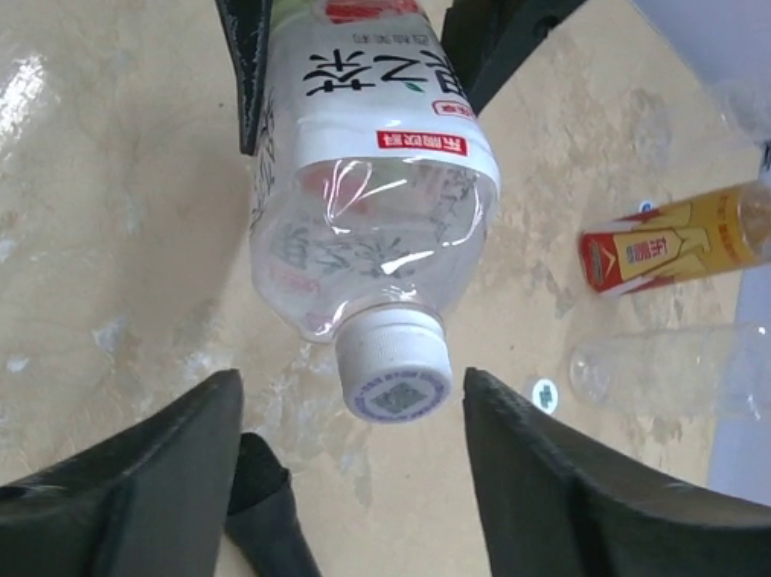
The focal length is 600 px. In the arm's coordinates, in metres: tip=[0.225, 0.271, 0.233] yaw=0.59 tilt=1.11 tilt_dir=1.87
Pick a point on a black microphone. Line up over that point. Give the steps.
Black microphone: at (262, 527)
Going straight down, the gripper lands at: (343, 384)
Offset right in the image ≈ 0.050 m (as if seen from straight overhead; perspective puts the point's pixel left of the landing spot)
Offset up in the image ≈ -0.069 m
Image right, in the arm's axes = (cos(yaw), sin(yaw)) = (cos(0.59), sin(0.59)) = (0.831, 0.556)
Image up, in the arm's axes = (-sin(yaw), cos(yaw)) = (-0.556, 0.831)
Move = offset right * image right + offset up * image up = 0.050 * (0.831, 0.556) + (-0.069) * (-0.556, 0.831) = (0.080, -0.030) m
Target = tip + move = (0.225, 0.271) + (0.080, -0.030) = (0.305, 0.241) m
Length of the move = sqrt(0.080^2 + (-0.030)^2) = 0.085 m
Lined up before the move (within 0.02 m)? 0.085 >= 0.02, so no
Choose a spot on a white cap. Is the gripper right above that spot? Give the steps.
White cap: at (392, 349)
Going straight down, the gripper lands at: (343, 384)
Offset right in the image ≈ 0.010 m
Offset up in the image ≈ 0.009 m
Image right, in the arm's axes = (cos(yaw), sin(yaw)) = (cos(0.59), sin(0.59)) = (0.831, 0.556)
Image up, in the arm's axes = (-sin(yaw), cos(yaw)) = (-0.556, 0.831)
Move = offset right * image right + offset up * image up = 0.010 * (0.831, 0.556) + 0.009 * (-0.556, 0.831) = (0.003, 0.013) m
Target = tip + move = (0.225, 0.271) + (0.003, 0.013) = (0.228, 0.284) m
Length of the move = sqrt(0.003^2 + 0.013^2) = 0.013 m
Lined up (within 0.02 m)? 0.013 < 0.02, so yes
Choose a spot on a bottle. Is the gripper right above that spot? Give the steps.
Bottle: at (744, 226)
Going straight down, the gripper lands at: (343, 384)
Offset right in the image ≈ 0.362 m
Offset up in the image ≈ 0.119 m
Image right, in the arm's axes = (cos(yaw), sin(yaw)) = (cos(0.59), sin(0.59)) = (0.831, 0.556)
Image up, in the arm's axes = (-sin(yaw), cos(yaw)) = (-0.556, 0.831)
Move = offset right * image right + offset up * image up = 0.362 * (0.831, 0.556) + 0.119 * (-0.556, 0.831) = (0.235, 0.300) m
Target = tip + move = (0.225, 0.271) + (0.235, 0.300) = (0.460, 0.571) m
Length of the move = sqrt(0.235^2 + 0.300^2) = 0.381 m
Lined up (within 0.02 m)? 0.381 >= 0.02, so no
